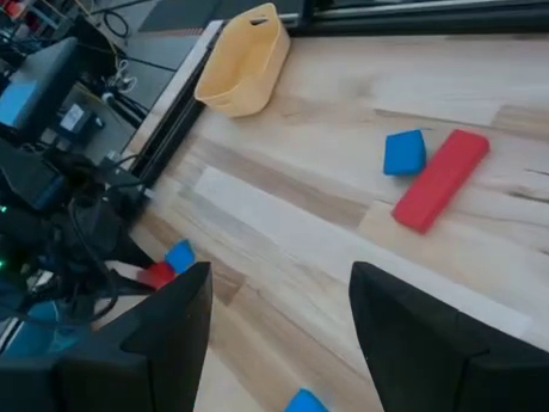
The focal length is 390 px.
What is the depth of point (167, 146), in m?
0.632
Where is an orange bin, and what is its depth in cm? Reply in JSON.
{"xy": [248, 87], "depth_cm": 49.9}
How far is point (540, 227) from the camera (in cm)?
26.6
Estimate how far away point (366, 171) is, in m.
0.380
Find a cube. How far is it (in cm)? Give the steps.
Position in the image: (405, 145)
Opposite edges: (386, 152), (425, 152)
Span in the image = 425 - 386 = 39 px
Actual span ≈ 3.2 cm
Distance = focal length · actual span / span in the image = 390 · 3.2 / 39 = 32.0 cm
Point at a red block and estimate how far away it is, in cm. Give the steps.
Position in the image: (463, 151)
Opposite edges: (406, 224), (476, 133)
Span in the image = √((476 - 406)² + (224 - 133)²) = 115 px
Actual span ≈ 9.2 cm
Distance = focal length · actual span / span in the image = 390 · 9.2 / 115 = 31.2 cm
